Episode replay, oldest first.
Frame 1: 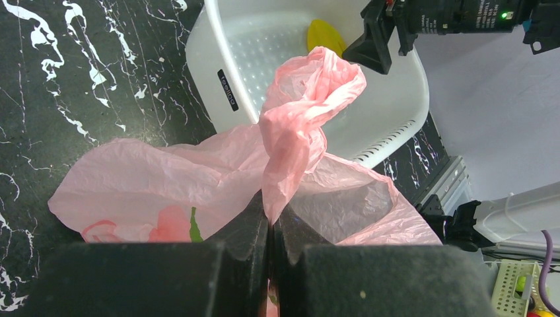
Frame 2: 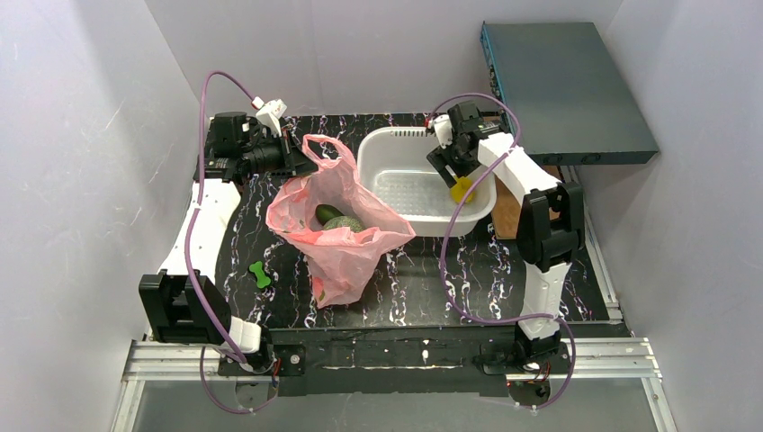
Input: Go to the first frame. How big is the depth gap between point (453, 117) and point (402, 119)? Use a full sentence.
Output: How much farther point (453, 117) is than point (402, 119) from the camera: 337 millimeters.
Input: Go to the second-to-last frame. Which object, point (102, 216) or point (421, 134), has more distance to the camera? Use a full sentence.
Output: When point (102, 216) and point (421, 134) are compared by camera distance, the farther is point (421, 134).
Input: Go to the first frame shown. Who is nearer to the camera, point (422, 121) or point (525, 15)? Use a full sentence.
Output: Point (422, 121) and point (525, 15) differ in depth, and the closer of them is point (525, 15).
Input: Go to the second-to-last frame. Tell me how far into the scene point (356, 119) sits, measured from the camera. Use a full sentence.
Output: From where the picture was taken, point (356, 119) is about 525 millimeters away.
